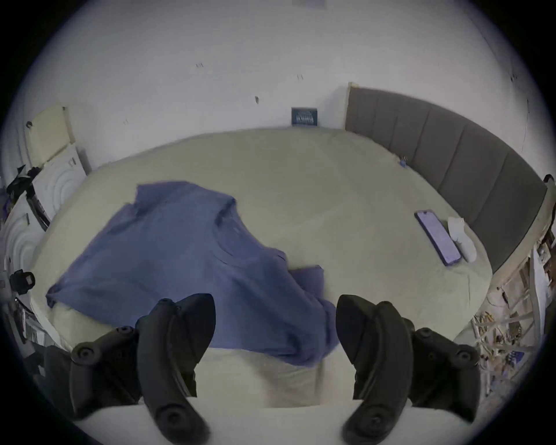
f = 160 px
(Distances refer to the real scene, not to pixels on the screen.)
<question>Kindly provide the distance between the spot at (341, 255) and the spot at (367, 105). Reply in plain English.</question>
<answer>The straight-line distance between the spot at (341, 255) and the spot at (367, 105) is 846mm.</answer>
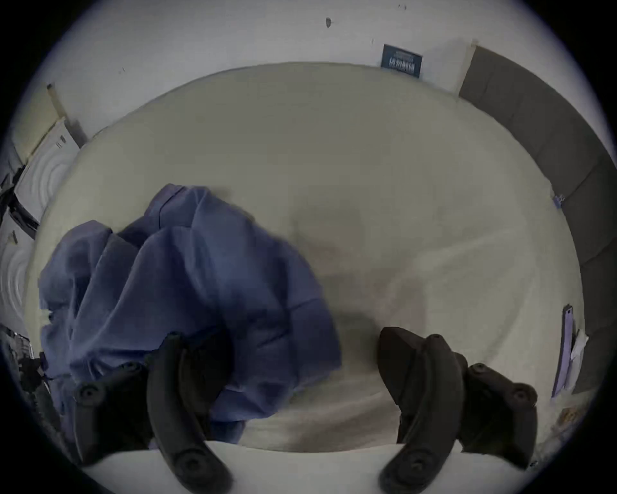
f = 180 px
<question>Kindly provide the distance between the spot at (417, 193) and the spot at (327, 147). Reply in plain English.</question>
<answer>The straight-line distance between the spot at (417, 193) and the spot at (327, 147) is 91mm.</answer>
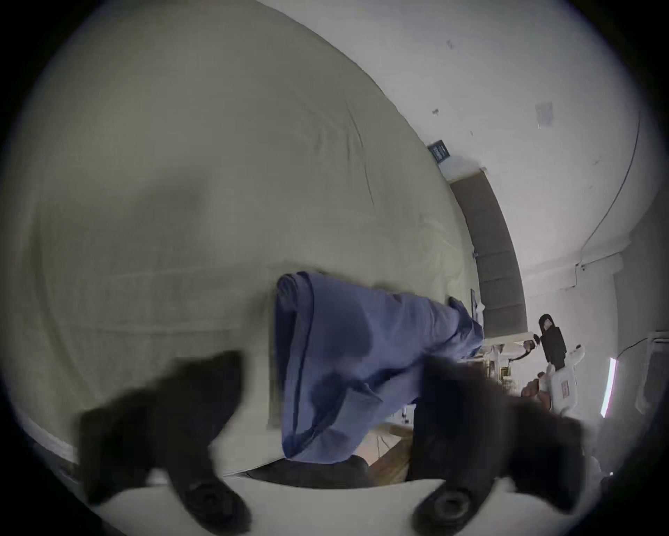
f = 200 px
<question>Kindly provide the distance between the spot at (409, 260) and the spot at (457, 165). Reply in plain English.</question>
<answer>The straight-line distance between the spot at (409, 260) and the spot at (457, 165) is 1360mm.</answer>
